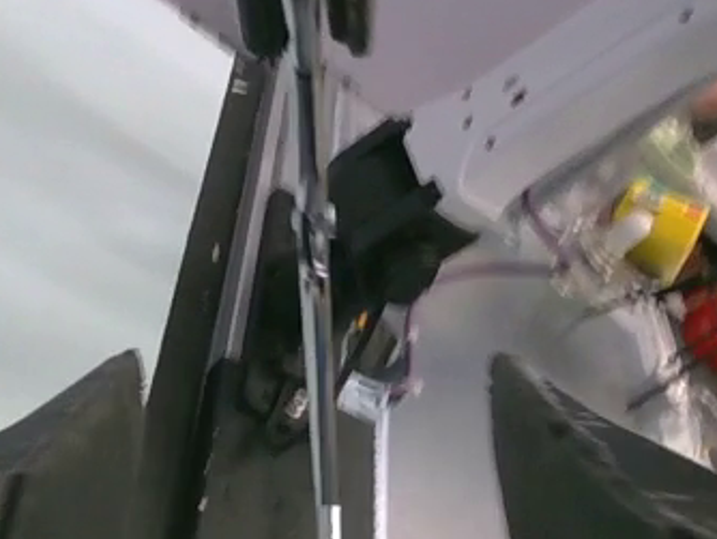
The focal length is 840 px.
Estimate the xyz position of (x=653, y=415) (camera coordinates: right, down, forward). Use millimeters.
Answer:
(292, 145, 843)

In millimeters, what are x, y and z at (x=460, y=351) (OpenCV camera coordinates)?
(82, 66, 685)

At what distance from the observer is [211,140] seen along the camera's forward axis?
0.616 m

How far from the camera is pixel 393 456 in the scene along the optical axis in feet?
1.828

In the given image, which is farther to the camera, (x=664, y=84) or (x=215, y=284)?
(x=215, y=284)

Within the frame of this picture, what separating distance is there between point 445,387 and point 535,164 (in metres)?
0.245

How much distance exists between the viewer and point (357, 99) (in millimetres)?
800

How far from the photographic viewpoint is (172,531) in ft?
1.378

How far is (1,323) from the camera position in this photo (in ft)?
1.347

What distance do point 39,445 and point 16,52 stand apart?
1.598ft

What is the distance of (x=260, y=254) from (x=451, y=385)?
188 mm

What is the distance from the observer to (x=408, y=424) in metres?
0.587

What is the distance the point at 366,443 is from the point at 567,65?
265 mm

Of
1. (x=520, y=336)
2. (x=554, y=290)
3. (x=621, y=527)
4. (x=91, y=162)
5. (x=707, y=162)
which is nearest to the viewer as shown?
(x=621, y=527)

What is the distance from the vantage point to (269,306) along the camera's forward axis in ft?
1.767

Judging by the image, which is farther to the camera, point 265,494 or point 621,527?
point 265,494

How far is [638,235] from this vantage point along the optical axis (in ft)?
2.814

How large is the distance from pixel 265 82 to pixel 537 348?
1.123 feet

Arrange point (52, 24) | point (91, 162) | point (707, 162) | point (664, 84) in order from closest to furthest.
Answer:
point (664, 84)
point (91, 162)
point (52, 24)
point (707, 162)

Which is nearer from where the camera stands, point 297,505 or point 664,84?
point 664,84

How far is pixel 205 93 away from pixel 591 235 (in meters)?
0.433

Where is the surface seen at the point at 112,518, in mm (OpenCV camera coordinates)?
(-37, 37, 124)

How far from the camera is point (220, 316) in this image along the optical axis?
53.3 centimetres
